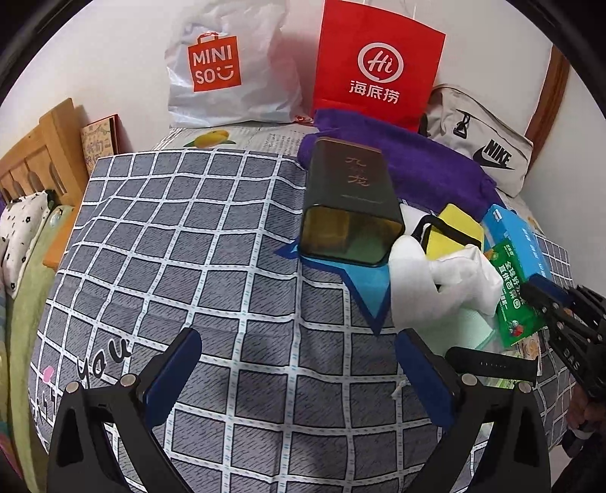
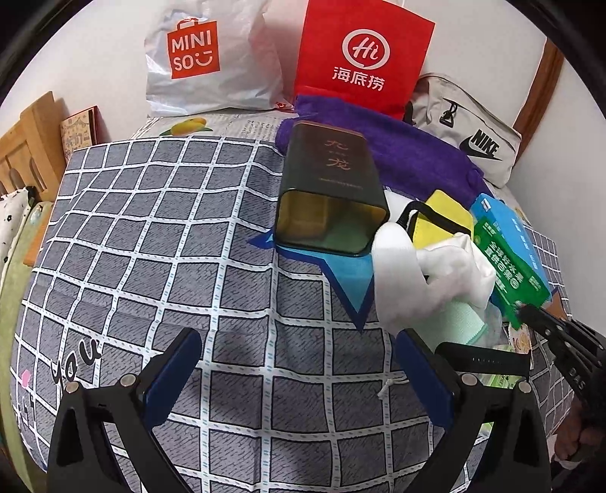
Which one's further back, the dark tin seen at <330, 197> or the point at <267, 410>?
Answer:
dark tin seen at <330, 197>
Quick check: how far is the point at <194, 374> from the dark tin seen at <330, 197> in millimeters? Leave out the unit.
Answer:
143
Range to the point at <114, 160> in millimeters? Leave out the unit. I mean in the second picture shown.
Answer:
210
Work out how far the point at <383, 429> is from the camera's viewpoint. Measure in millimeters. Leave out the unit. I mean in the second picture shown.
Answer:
121
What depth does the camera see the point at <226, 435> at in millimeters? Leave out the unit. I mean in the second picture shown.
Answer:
107
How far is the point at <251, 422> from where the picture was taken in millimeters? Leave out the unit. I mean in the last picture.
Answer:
112
